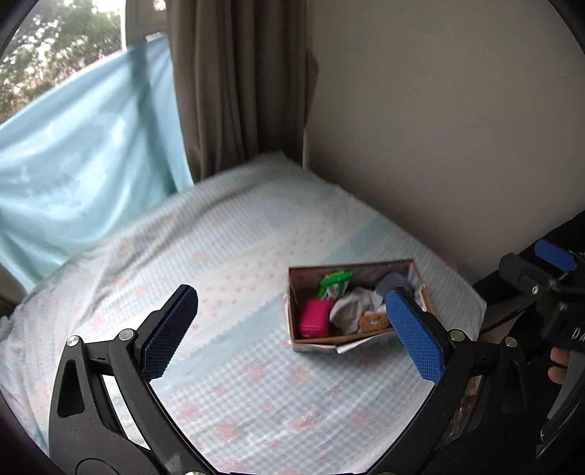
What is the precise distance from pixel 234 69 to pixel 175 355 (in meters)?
0.94

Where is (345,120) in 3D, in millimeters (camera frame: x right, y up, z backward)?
(214, 422, -835)

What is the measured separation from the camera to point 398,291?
0.10 m

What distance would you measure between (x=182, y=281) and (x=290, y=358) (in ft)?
1.17

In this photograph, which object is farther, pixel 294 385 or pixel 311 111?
pixel 311 111

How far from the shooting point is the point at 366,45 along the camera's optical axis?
57.8 cm

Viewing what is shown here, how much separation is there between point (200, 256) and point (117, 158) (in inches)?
23.82

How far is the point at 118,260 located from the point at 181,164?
0.54m

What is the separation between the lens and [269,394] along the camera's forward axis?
1.257ft

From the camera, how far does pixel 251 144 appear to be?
97.6 centimetres

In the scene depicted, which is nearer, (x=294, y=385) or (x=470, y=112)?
(x=294, y=385)

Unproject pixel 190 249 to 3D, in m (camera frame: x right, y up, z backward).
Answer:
(-0.314, -0.078, -0.641)

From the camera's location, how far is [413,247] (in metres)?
0.67

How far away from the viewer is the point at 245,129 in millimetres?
913

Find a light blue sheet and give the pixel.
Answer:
(80,161)

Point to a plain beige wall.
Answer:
(439, 128)

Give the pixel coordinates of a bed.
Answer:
(227,256)

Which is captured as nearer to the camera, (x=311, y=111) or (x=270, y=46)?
(x=270, y=46)

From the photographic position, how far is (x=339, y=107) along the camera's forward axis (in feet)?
2.70

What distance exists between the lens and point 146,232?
2.053 feet
